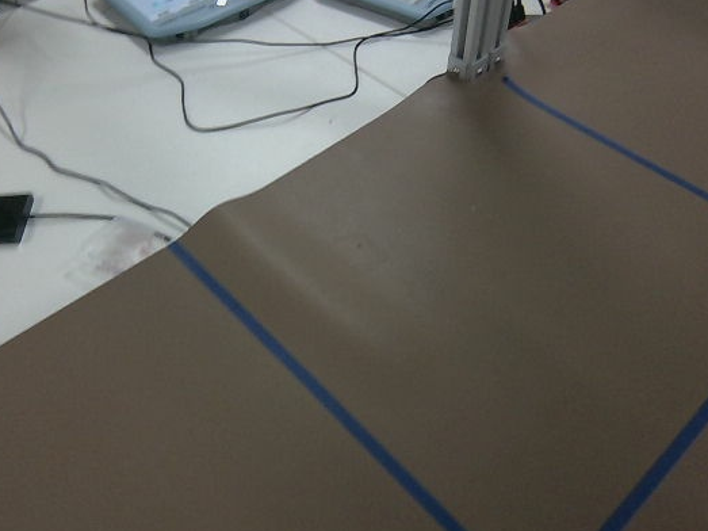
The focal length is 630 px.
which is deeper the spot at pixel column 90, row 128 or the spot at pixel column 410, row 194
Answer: spot at pixel column 90, row 128
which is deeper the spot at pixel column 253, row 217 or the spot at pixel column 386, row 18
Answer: spot at pixel column 386, row 18
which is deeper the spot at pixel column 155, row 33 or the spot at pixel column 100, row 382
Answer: spot at pixel column 155, row 33
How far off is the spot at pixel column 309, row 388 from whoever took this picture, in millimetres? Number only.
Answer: 465
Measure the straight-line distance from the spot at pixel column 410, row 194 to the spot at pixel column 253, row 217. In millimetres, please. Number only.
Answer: 147
